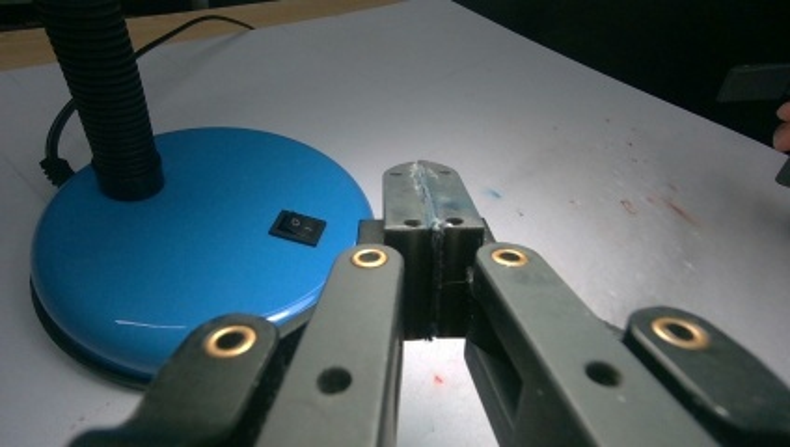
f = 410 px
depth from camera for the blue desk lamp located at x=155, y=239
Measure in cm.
16.0cm.

